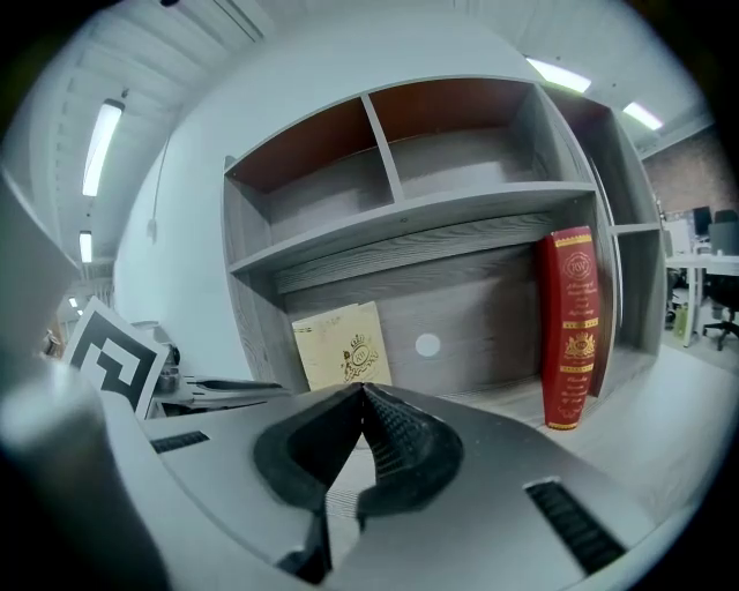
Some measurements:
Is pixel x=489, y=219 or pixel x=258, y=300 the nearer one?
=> Pixel x=489, y=219
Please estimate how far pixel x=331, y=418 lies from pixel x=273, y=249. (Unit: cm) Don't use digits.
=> Twenty-four centimetres
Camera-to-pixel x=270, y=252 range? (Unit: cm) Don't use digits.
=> Twenty-three centimetres
